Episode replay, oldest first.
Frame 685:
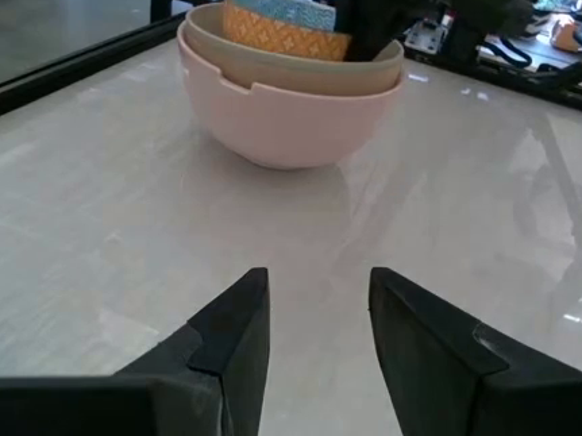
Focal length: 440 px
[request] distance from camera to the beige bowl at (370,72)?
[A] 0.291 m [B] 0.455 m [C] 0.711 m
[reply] A
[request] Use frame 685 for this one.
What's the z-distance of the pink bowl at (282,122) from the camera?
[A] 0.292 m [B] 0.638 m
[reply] A
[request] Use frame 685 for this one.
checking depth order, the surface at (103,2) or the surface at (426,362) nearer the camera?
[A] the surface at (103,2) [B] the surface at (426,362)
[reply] B
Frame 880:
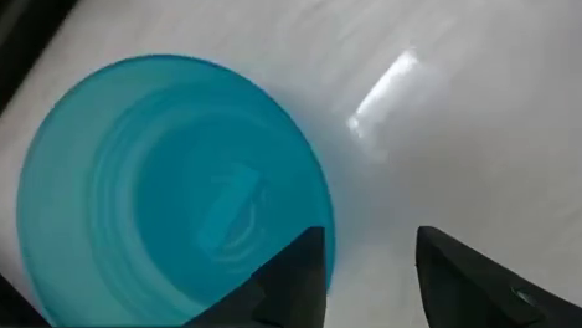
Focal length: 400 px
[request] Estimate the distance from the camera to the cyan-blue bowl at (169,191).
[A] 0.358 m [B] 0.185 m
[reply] B
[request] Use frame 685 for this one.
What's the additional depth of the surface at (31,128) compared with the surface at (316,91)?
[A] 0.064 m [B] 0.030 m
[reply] A
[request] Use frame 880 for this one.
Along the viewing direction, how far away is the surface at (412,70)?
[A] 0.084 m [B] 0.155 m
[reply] B
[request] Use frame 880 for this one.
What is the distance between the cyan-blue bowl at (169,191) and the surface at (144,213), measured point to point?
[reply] 0.016 m.
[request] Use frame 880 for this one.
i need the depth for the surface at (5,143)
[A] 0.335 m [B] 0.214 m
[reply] B
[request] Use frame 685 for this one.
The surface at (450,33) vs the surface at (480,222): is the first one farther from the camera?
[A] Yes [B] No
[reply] A
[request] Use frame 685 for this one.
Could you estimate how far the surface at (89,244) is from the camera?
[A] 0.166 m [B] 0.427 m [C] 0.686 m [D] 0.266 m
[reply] D
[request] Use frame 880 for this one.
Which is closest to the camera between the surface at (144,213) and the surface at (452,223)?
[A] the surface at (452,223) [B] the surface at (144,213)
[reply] A
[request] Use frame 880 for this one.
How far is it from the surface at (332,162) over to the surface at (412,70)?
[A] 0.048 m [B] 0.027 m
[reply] A
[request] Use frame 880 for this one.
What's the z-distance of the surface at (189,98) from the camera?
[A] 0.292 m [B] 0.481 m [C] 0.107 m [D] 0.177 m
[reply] D
